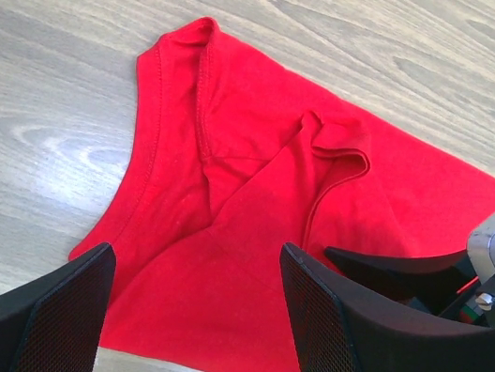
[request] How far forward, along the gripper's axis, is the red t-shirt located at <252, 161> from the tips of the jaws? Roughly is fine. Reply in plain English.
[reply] Only counting the approach direction, the red t-shirt located at <252, 161> is forward of the fingertip plane by 5 inches.
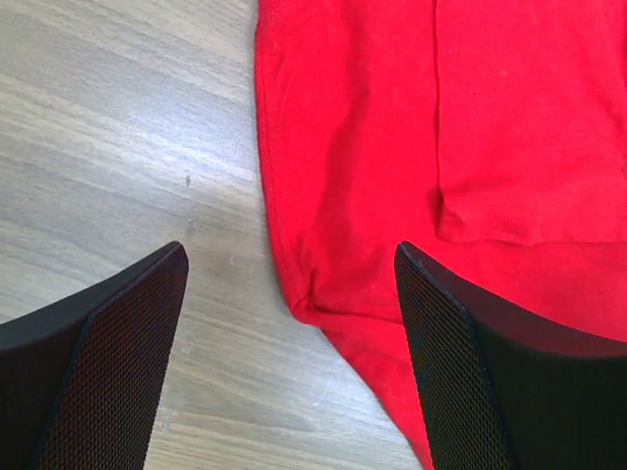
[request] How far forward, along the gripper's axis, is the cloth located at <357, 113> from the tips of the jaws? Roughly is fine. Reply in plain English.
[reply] Only counting the approach direction, the cloth located at <357, 113> is forward of the fingertip plane by 4 inches.
